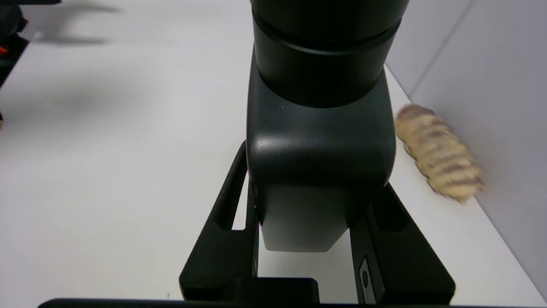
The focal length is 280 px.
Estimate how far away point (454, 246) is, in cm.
35.4
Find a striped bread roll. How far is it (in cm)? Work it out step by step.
Pixel: (440, 154)
Opposite edges: (403, 107), (471, 197)
Size in the image = sqrt((471 - 403)^2 + (197 - 107)^2) = 113 px
True size ≈ 16.2 cm
Depth = focal length * true size / size in the image = 280 * 16.2 / 113 = 40.1 cm
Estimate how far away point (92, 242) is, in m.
0.270
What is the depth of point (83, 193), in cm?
29.9
